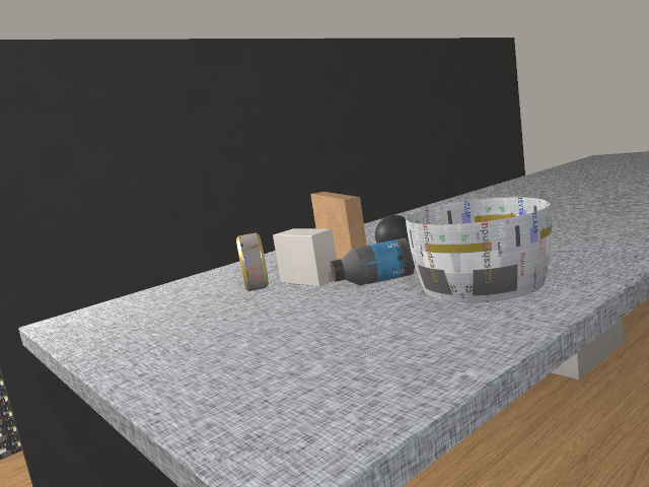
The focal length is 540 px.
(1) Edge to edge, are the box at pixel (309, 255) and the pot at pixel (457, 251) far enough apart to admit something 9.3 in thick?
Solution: No.
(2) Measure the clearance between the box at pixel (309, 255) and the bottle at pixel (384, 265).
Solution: 0.9 in.
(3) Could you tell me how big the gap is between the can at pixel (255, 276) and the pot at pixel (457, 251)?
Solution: 8.5 in.
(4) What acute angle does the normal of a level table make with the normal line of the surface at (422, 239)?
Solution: 87°.
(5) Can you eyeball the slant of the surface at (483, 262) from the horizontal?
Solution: 83°.
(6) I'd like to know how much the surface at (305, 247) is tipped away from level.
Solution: 90°.
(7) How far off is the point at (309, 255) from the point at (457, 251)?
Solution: 9.8 in.
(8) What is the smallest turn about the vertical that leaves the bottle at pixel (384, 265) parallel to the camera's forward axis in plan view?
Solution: 80°.
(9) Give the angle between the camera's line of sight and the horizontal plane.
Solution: 11°.
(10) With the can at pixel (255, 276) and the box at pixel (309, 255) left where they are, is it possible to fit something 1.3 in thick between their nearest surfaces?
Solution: No.
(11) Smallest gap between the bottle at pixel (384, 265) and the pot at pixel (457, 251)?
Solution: 0.7 in.
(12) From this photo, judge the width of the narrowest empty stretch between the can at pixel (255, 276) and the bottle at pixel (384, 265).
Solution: 3.7 in.
